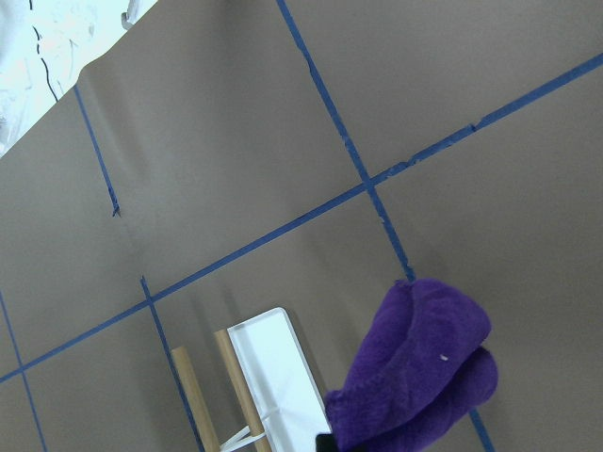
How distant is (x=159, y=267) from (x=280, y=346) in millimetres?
237

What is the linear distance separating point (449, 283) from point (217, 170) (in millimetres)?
345

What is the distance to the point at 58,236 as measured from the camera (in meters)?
0.798

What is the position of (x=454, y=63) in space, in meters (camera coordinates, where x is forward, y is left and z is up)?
(0.460, -0.160, 0.170)

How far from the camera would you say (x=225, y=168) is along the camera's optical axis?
0.610 m

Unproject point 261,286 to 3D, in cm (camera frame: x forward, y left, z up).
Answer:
(58.9, 5.6, -8.4)

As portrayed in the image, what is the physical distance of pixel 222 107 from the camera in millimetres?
608

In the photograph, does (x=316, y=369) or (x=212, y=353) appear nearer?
(x=316, y=369)

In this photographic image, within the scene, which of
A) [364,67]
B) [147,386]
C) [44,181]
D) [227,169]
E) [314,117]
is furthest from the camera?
[44,181]

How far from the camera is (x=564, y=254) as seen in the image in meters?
0.418

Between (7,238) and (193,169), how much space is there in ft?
1.683

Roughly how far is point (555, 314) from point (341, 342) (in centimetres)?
23.4

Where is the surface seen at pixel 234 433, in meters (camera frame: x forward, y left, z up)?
(0.621, 0.098, -0.298)

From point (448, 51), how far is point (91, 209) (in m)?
0.613

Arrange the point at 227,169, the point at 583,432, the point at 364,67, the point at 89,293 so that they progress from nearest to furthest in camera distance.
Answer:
the point at 583,432 → the point at 364,67 → the point at 227,169 → the point at 89,293

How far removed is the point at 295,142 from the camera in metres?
0.555

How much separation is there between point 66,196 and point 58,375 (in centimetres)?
33.7

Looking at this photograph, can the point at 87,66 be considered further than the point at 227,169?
Yes

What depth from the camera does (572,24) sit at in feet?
1.338

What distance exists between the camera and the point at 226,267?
61.6 centimetres

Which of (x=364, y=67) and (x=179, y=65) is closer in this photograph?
(x=364, y=67)

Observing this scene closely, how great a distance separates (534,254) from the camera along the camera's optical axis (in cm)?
43.1

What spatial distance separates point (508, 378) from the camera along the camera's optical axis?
446 millimetres
